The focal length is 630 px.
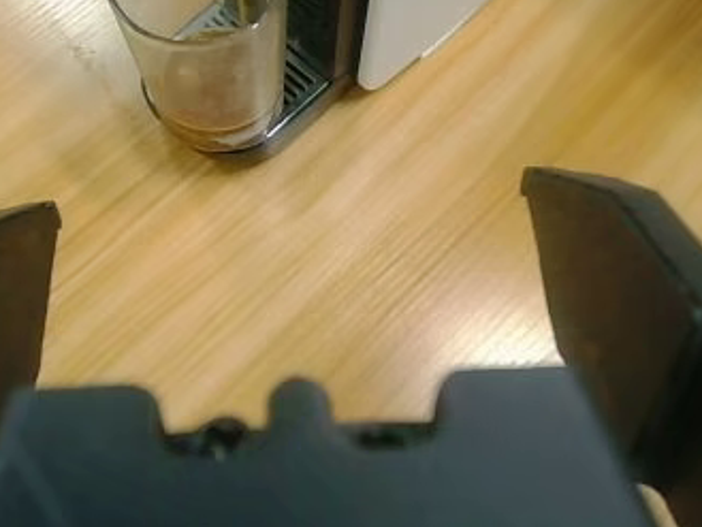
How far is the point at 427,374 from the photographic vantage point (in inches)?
11.84

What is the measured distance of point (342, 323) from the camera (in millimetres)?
306

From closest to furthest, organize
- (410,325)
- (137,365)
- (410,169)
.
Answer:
(137,365) → (410,325) → (410,169)

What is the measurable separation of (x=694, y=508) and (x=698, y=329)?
0.025 metres

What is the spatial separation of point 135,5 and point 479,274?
20.3 cm

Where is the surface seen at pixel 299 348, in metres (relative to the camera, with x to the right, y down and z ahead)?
(-0.024, 0.040, 0.299)

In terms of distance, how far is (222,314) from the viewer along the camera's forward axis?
30.1cm

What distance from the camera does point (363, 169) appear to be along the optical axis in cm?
33.8

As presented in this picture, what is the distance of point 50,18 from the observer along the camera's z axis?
0.354 metres

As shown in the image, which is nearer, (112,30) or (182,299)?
(182,299)

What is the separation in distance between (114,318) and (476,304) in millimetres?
175

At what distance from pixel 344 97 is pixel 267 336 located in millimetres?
143

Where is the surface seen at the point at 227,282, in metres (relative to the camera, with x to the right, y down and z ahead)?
(-0.061, 0.009, 0.307)

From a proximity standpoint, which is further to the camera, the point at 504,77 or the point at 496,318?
the point at 504,77

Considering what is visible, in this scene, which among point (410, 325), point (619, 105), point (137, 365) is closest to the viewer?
point (137, 365)

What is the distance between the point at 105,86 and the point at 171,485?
33.7cm

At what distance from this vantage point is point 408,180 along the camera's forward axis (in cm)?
33.7

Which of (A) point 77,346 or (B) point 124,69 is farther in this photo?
(B) point 124,69

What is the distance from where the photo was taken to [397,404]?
0.968 feet

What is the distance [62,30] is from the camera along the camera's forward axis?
0.351 meters

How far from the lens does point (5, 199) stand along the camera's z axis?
0.310 m

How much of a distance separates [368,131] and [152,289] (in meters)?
0.143

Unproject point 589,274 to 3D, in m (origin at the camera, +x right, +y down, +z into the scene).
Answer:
(0.037, 0.002, 0.104)
